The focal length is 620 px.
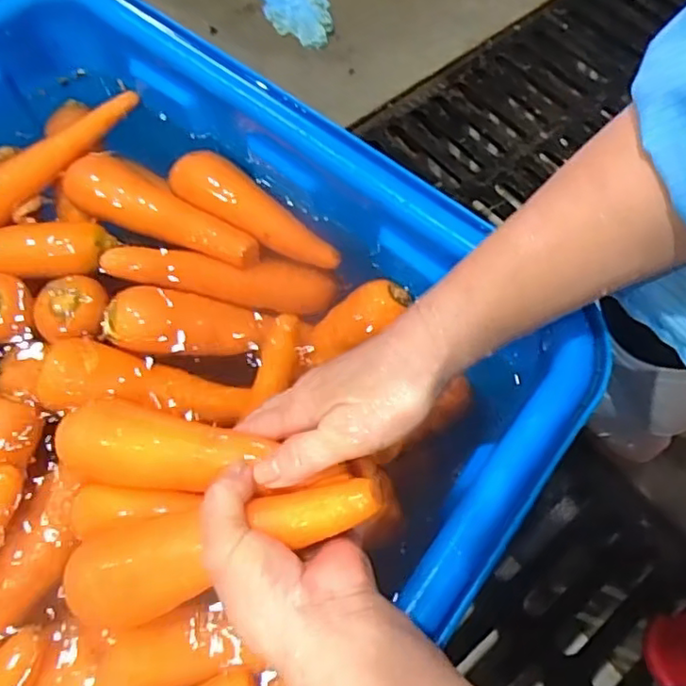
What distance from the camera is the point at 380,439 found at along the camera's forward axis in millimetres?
292

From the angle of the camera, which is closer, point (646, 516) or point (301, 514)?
point (301, 514)

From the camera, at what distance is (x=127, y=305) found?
0.452 metres

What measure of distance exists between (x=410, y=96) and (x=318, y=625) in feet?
2.997

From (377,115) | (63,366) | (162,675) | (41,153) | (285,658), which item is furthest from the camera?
(377,115)

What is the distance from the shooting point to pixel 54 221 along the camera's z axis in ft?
1.584

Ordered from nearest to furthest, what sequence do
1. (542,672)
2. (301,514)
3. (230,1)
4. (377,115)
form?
(301,514), (542,672), (377,115), (230,1)

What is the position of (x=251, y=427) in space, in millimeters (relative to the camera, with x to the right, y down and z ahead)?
(-52, 48, 353)

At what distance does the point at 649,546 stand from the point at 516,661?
0.204 metres

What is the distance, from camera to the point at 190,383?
440 millimetres

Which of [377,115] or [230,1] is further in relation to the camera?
[230,1]

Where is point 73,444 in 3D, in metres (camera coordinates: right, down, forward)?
(-0.161, 0.061, 0.372)

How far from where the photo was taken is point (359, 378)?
30.2cm

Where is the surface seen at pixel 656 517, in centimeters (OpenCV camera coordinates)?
(36.6, 20.4, 72.4)

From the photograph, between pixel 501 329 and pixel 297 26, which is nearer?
pixel 501 329

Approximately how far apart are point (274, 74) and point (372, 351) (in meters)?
0.855

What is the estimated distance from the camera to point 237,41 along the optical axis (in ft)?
3.385

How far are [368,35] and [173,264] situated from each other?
767mm

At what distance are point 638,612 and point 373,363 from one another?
0.583 m

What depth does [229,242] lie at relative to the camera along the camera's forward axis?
0.468 metres

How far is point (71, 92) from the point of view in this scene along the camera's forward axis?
544 mm

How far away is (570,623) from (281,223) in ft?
1.775

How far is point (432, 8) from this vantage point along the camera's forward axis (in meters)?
1.083
